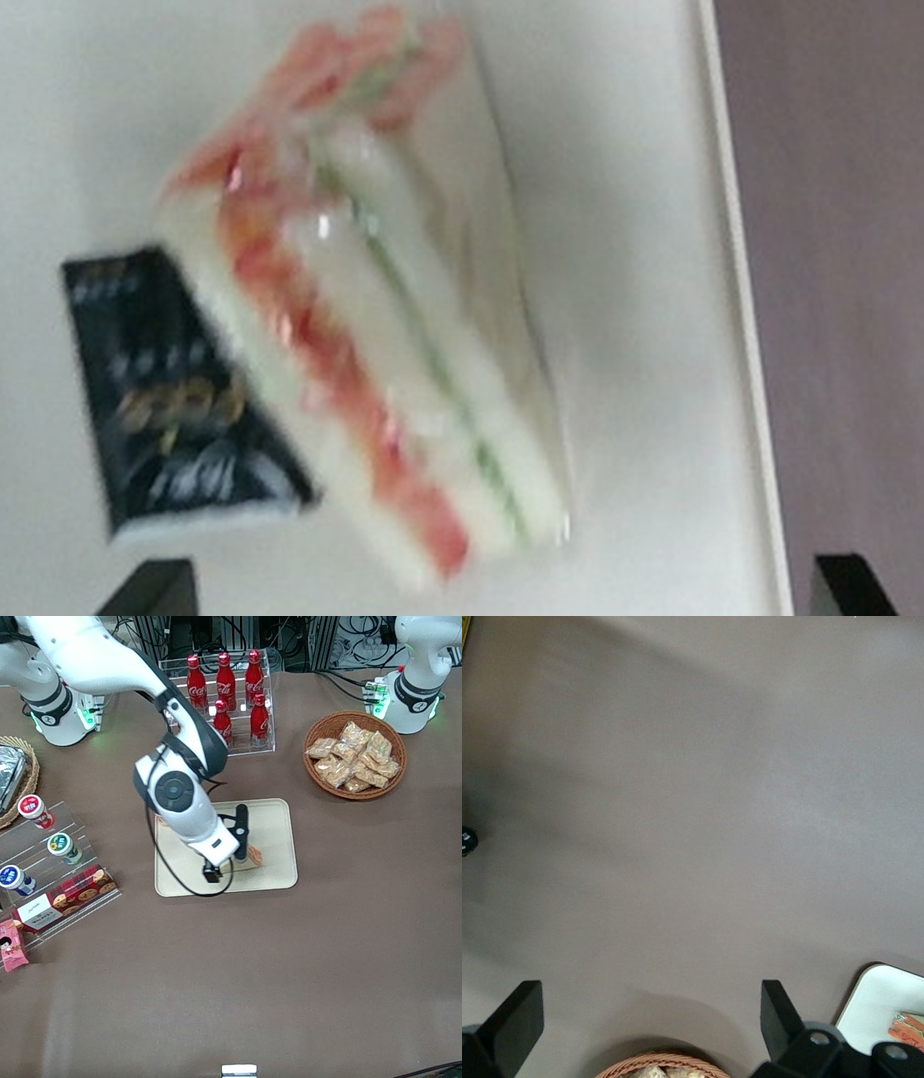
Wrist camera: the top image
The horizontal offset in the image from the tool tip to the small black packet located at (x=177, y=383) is 9.1 cm to the left.
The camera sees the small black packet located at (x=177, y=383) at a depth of 25.8 cm.
